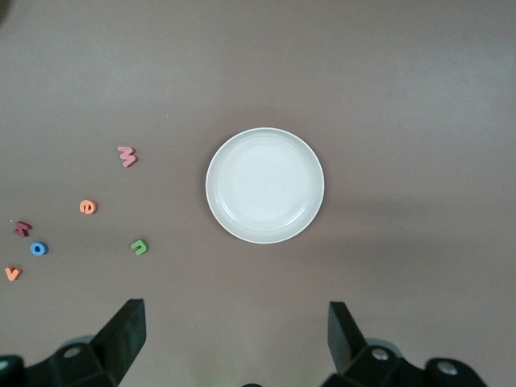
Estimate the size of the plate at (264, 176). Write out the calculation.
Physical size ≈ 19.8 cm
Edges: (205, 185), (323, 185)
Size in the image = 323 - 205 = 118 px
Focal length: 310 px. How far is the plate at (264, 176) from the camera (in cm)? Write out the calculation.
Distance from the camera = focal length · physical size / size in the image = 310 · 19.8 / 118 = 52.0 cm
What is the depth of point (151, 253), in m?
0.574
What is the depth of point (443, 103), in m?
0.520
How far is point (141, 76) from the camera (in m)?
0.509
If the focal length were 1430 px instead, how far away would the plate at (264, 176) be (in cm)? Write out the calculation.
Distance from the camera = focal length · physical size / size in the image = 1430 · 19.8 / 118 = 239.9 cm
